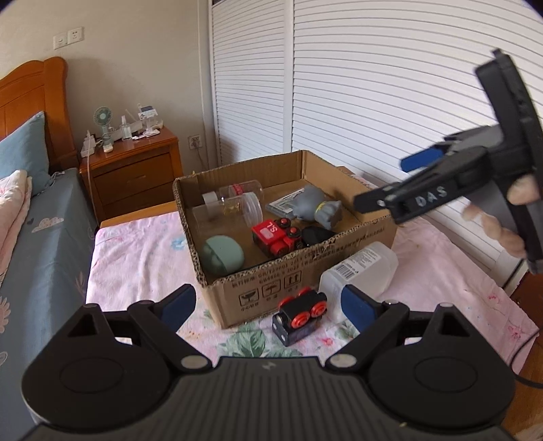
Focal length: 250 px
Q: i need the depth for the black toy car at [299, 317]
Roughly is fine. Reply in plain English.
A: The camera sees the black toy car at [299, 317] at a depth of 21 cm.
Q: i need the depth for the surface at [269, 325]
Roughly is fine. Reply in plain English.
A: The camera sees the surface at [269, 325] at a depth of 26 cm.
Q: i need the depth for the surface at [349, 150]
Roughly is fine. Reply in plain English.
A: The camera sees the surface at [349, 150] at a depth of 66 cm.
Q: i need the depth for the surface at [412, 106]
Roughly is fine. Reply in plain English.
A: The camera sees the surface at [412, 106] at a depth of 45 cm.
